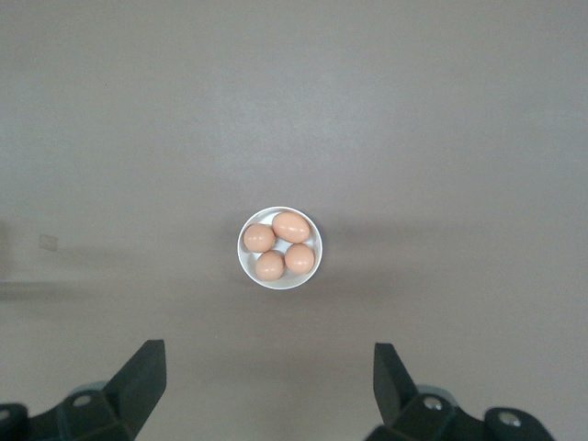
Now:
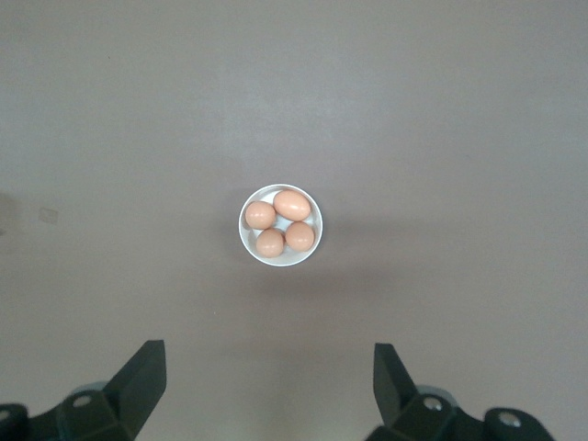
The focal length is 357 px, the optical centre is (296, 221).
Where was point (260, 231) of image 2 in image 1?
[259, 255]
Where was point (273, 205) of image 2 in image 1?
[272, 227]
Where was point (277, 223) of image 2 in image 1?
[276, 245]
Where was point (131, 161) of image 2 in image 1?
[130, 186]
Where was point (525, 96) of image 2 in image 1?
[524, 110]
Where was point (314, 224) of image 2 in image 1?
[314, 245]
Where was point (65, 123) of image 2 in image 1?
[64, 150]
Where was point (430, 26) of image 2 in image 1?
[425, 43]
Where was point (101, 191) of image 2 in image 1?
[100, 217]
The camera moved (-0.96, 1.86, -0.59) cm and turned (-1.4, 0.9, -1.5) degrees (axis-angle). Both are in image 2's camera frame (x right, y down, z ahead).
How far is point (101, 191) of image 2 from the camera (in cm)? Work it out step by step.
In image 1: (100, 217)
Lens distortion: small
Without the rotation = (100, 217) rotated by (1.4, -0.9, 1.5) degrees = (93, 203)
Parallax in y = 203 − 191 = 12 px
Pixels from centre = 203 − 221 = -18 px
Depth = (focal length × move down − pixels from centre × move ahead) ÷ parallax = (357 × 1.86 − (-18) × (-0.59)) ÷ 12 = (664.02 − 10.62) ÷ 12 = 653.4 ÷ 12 = 54.4 cm
